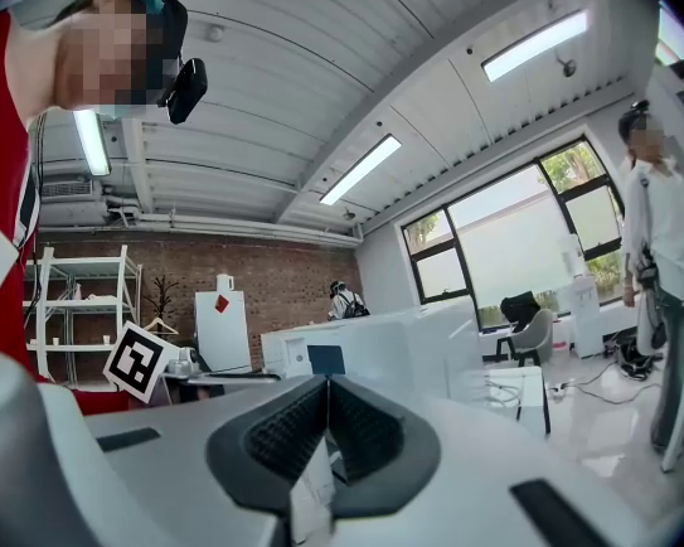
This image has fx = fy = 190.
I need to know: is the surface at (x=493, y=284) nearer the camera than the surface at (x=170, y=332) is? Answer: Nope.
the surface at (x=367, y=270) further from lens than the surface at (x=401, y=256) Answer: Yep.
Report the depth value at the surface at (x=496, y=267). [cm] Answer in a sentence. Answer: From the lens, the surface at (x=496, y=267) is about 243 centimeters away.
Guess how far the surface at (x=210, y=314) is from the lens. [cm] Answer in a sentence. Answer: The z-distance from the camera to the surface at (x=210, y=314) is 169 centimeters.
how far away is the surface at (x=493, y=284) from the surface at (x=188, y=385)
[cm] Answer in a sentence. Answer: The actual distance between the surface at (x=188, y=385) and the surface at (x=493, y=284) is close to 336 centimeters.
